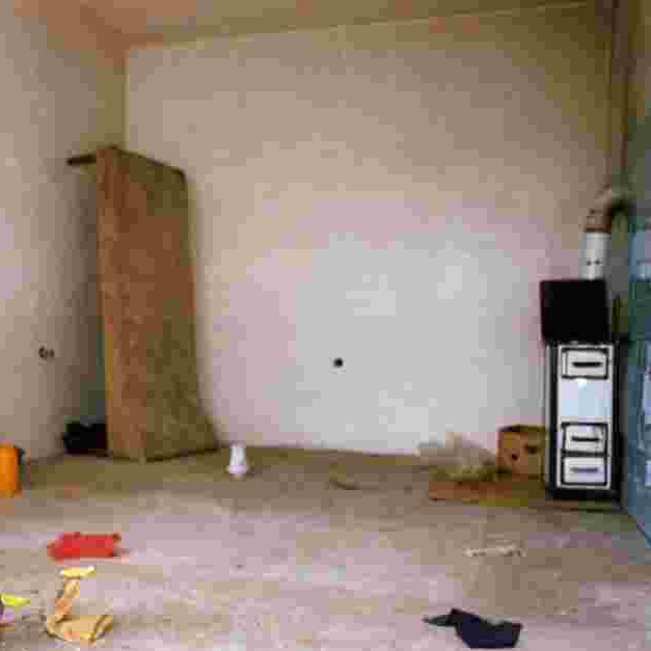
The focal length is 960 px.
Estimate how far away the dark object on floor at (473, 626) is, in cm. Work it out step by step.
Endpoints: (425, 619), (518, 641)
Actual span ≈ 23.0 cm
Span in the image = √((518 - 425)² + (641 - 619)²) = 96 px
Depth = focal length × actual span / span in the image = 960 × 23.0 / 96 = 230.0 cm
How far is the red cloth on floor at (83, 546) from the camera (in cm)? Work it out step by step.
Endpoints: (47, 548), (120, 543)
Actual span ≈ 24.5 cm
Span in the image = √((120 - 47)² + (548 - 543)²) = 73 px
Depth = focal length × actual span / span in the image = 960 × 24.5 / 73 = 322.2 cm
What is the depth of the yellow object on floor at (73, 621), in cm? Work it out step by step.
Endpoints: (45, 620), (113, 620)
Actual span ≈ 16.6 cm
Span in the image = 113 - 45 = 68 px
Depth = focal length × actual span / span in the image = 960 × 16.6 / 68 = 234.4 cm
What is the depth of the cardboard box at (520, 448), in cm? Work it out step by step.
Endpoints: (521, 423), (521, 477)
Actual span ≈ 27.1 cm
Span in the image = 477 - 423 = 54 px
Depth = focal length × actual span / span in the image = 960 × 27.1 / 54 = 481.8 cm
